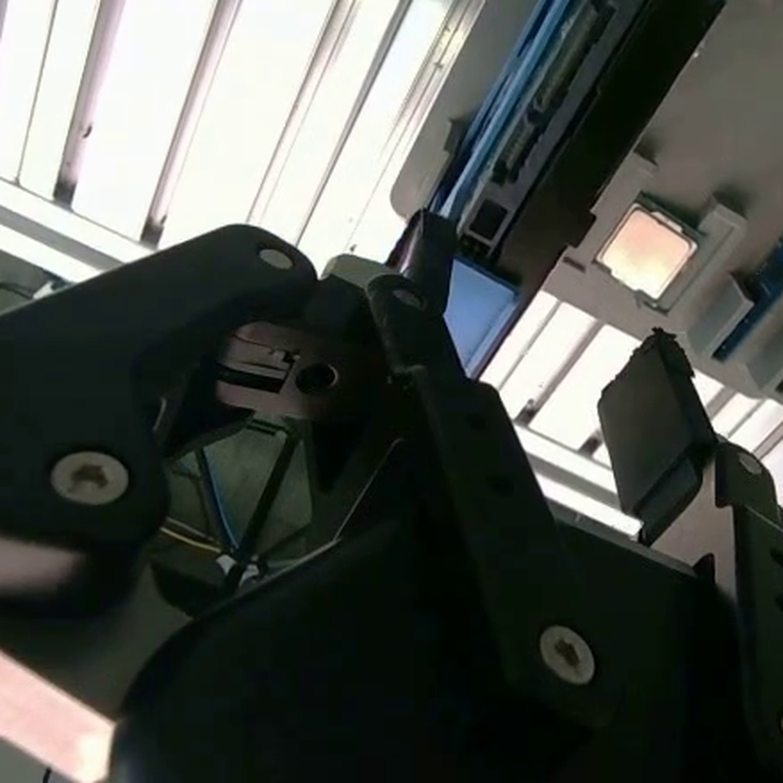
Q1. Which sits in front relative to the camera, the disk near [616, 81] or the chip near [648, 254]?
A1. the disk

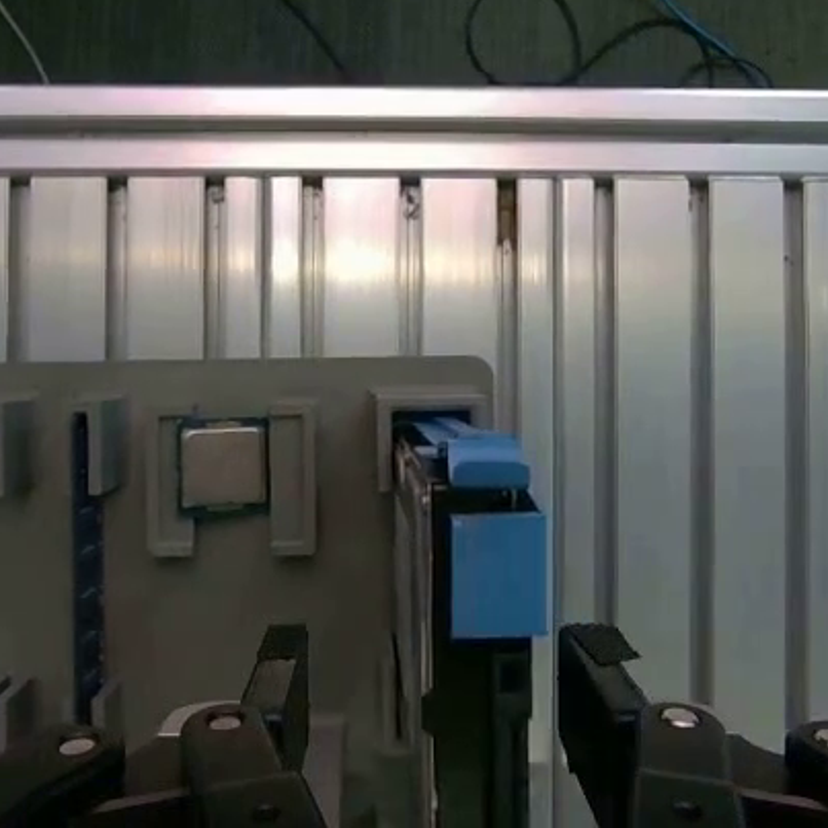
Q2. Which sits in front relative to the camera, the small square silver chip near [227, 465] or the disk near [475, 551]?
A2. the disk

